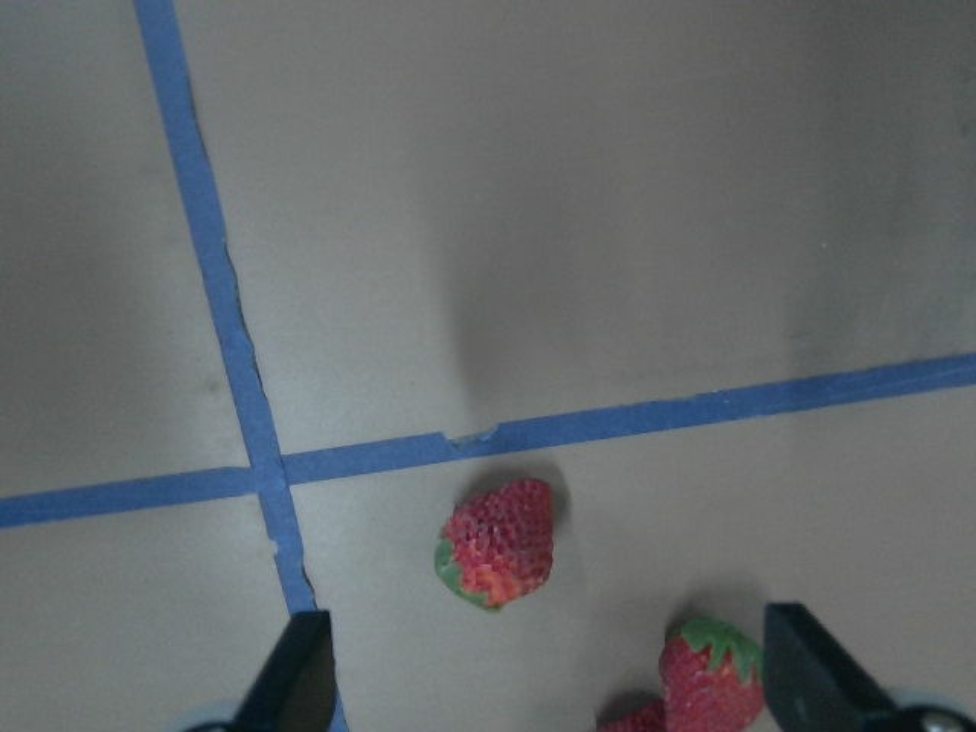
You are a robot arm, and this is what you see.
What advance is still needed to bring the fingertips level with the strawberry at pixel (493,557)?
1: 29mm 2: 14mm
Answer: 1: 29mm
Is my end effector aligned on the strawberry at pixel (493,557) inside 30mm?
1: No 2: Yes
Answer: 2: Yes
